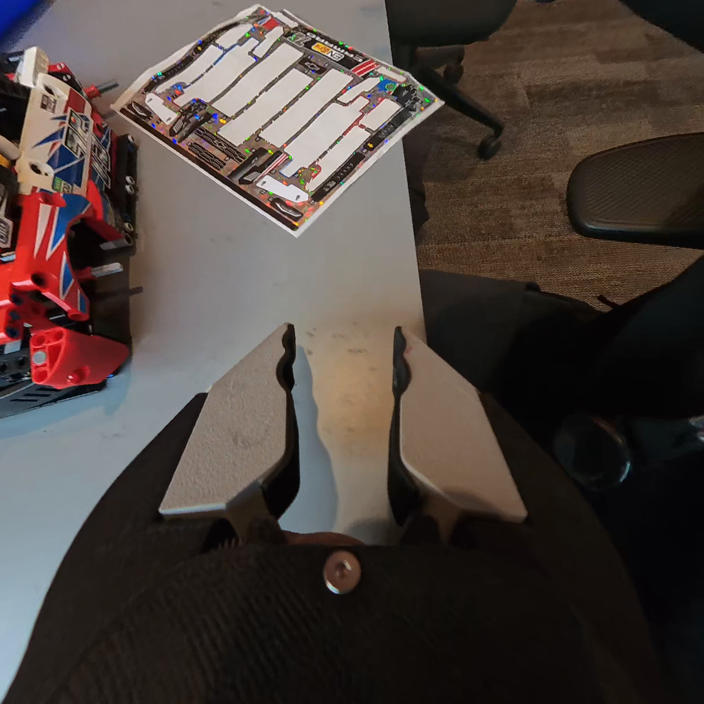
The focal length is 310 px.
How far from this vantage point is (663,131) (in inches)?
43.10

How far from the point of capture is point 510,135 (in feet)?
3.677

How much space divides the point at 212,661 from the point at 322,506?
106mm

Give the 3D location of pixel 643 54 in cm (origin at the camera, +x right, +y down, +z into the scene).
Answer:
(111.3, -113.7, 122.6)

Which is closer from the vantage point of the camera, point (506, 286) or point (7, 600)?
point (7, 600)

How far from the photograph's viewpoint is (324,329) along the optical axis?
0.561 feet

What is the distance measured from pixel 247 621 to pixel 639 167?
12.86 inches

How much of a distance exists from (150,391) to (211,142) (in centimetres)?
18.2

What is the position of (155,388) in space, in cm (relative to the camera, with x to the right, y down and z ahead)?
(-10.6, 2.0, 16.4)

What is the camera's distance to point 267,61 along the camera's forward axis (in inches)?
9.78

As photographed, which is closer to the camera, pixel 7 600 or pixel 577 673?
pixel 577 673

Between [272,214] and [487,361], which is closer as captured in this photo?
[272,214]

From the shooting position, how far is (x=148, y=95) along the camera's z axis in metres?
0.241

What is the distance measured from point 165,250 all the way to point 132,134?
0.115 m

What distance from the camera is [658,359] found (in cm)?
16.7

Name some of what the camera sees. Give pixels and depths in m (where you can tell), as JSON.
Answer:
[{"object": "grey table", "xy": [224, 276], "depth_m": 0.185}, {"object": "black office chair", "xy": [455, 49]}, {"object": "sticker sheet", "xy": [280, 116], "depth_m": 0.228}, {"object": "lego car", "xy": [46, 212], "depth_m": 0.146}]

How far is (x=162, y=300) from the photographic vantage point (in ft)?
0.597

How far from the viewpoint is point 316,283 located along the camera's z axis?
181mm
